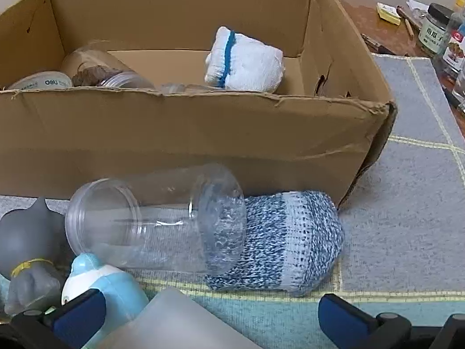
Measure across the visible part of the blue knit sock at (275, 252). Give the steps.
Physical size ≈ 5.3 cm
Opposite edges: (272, 289), (280, 193)
Apparent size = √((280 - 272)² + (289 - 193)²) = 96 px
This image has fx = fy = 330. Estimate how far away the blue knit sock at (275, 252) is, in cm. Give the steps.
Distance from the camera = focal length × physical size / apparent size = 330 × 5.3 / 96 = 18.2 cm
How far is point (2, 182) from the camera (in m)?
0.21
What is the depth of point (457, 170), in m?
0.25
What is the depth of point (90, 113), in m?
0.14
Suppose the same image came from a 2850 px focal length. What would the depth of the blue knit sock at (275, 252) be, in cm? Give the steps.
Distance from the camera = focal length × physical size / apparent size = 2850 × 5.3 / 96 = 157.3 cm
